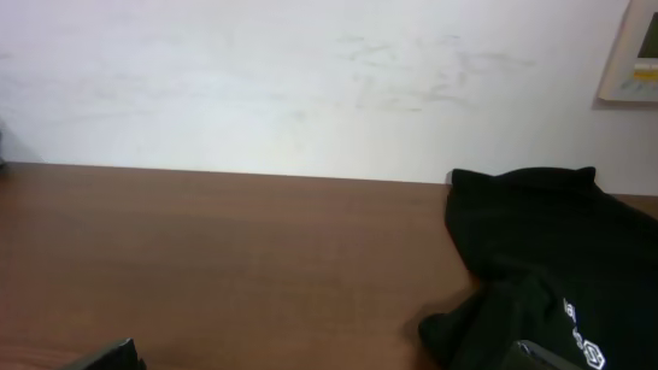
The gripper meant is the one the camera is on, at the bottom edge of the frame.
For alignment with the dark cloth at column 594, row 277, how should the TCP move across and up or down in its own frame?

right 27.6 centimetres and down 15.1 centimetres

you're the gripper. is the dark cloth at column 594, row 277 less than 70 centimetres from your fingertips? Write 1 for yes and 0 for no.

1

